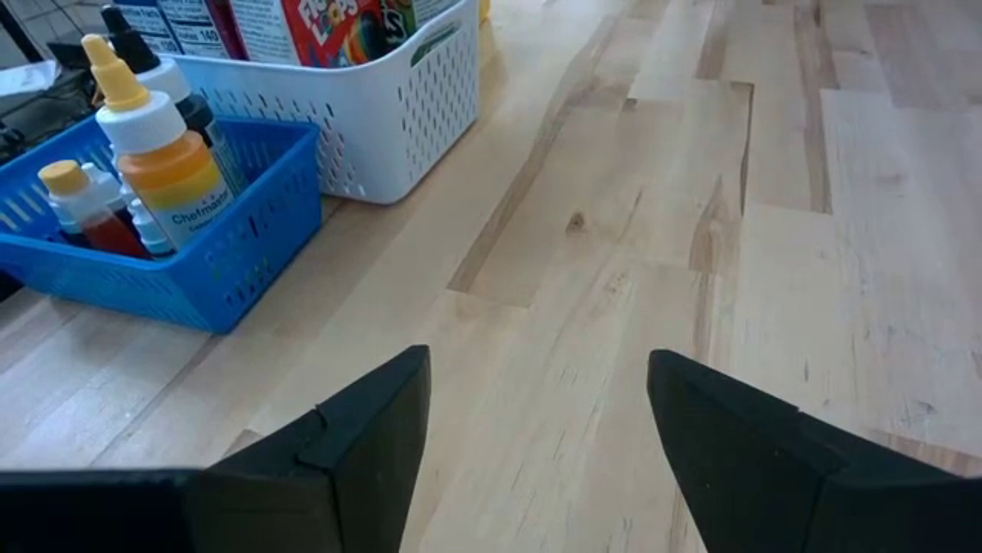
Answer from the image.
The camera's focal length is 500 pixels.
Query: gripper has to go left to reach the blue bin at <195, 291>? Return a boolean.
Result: True
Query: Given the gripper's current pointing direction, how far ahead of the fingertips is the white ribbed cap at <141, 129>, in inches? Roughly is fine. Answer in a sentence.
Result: The approach-axis offset between the TCP and the white ribbed cap at <141, 129> is 4 inches.
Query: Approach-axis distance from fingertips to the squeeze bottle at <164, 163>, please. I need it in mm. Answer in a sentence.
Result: In the gripper's forward direction, the gap from the tips to the squeeze bottle at <164, 163> measures 109 millimetres.
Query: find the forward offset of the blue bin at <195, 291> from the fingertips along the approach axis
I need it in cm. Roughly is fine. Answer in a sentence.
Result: For the fingertips to be even with the blue bin at <195, 291>, the arm must advance 10 centimetres.
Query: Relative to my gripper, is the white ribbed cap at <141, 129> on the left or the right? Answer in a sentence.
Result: To line up with the white ribbed cap at <141, 129>, the gripper must shift left.
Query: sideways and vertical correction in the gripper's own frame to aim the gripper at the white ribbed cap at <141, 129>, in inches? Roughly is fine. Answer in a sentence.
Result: It's 6 inches to the left and 2 inches up in the gripper's frame.
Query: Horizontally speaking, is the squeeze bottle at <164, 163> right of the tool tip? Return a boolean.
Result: False
